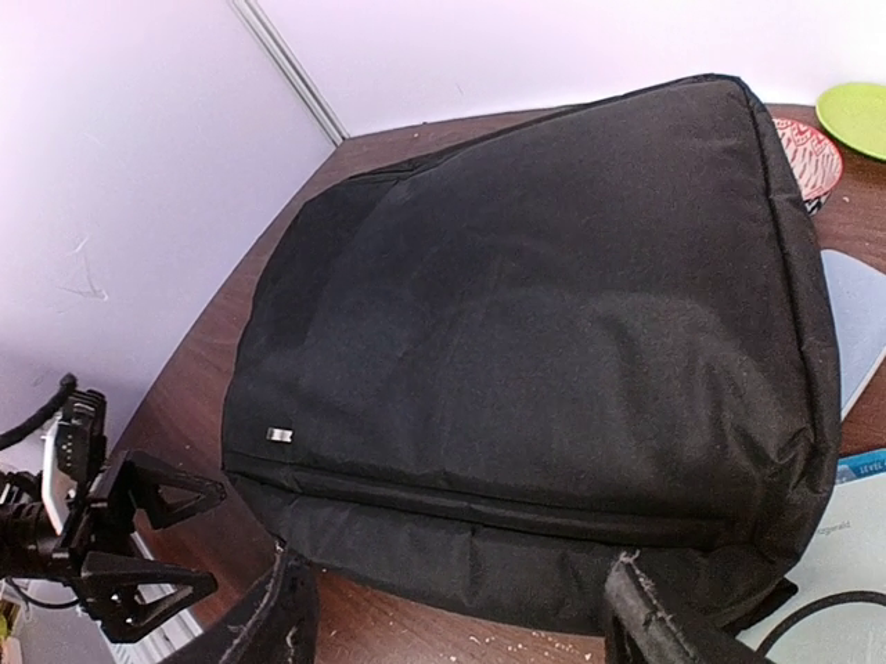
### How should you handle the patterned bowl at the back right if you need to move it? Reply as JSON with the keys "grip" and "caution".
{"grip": "pinch the rim gently and keep it level", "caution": "avoid knocking it against the green plate nearby"}

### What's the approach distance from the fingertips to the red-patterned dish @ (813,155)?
Approx. 0.256 meters.

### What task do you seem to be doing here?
Probably handling a black fabric bag

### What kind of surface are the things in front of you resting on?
They are resting on a dark brown, wood-look tabletop.

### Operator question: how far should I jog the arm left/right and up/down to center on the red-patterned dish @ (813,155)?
About 0.293 meters right and 0.103 meters up.

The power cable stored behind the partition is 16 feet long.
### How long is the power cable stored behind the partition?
16 feet

